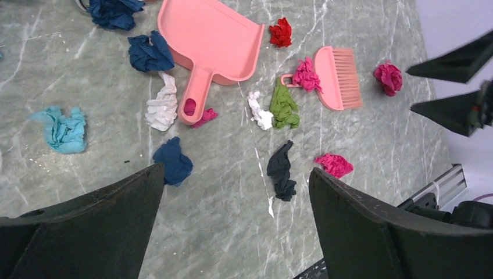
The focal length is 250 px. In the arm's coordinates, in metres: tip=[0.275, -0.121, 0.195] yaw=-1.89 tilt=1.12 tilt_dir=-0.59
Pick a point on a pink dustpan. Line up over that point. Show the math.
Pink dustpan: at (215, 38)
Going straight down, the gripper lands at: (170, 175)
Gap right in the picture ≈ 0.053 m
Gap up in the picture ≈ 0.194 m
Picture right, in the arm's axes = (cos(yaw), sin(yaw)) = (cos(-1.89), sin(-1.89)) = (-0.314, -0.949)
Picture up, in the arm's axes = (-sin(yaw), cos(yaw)) = (0.949, -0.314)
Move = gap right × picture right + gap up × picture up = 0.053 × (-0.314, -0.949) + 0.194 × (0.949, -0.314) = (0.167, -0.111) m
Goal = tip + move = (0.275, -0.121) + (0.167, -0.111) = (0.442, -0.232) m
Length of the move = √(0.167² + (-0.111)²) = 0.201 m
Lined up to begin with (within 0.02 m)? 0.201 ≥ 0.02, so no
